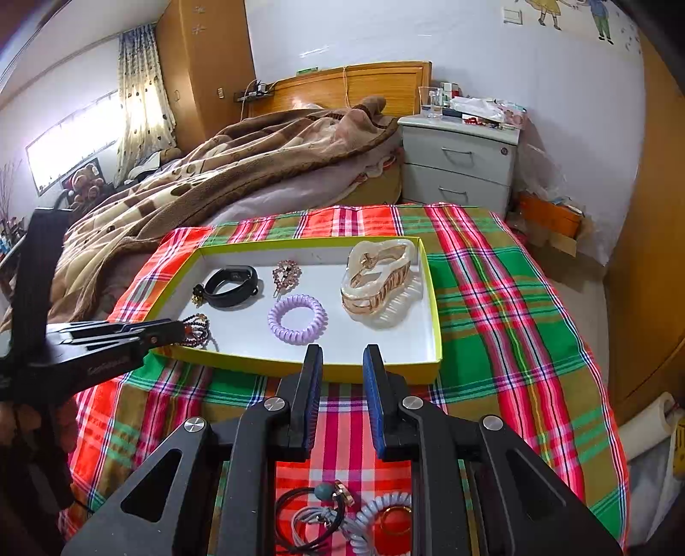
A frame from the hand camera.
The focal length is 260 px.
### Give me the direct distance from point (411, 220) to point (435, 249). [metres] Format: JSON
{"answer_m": 0.068}

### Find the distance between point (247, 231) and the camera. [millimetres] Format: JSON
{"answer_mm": 384}

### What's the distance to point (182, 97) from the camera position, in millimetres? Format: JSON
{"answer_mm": 1416}

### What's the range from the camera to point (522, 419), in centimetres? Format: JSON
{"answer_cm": 14.3}

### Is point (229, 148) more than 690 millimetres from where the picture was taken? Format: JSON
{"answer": true}

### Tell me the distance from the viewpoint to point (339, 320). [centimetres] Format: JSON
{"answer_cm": 23.6}

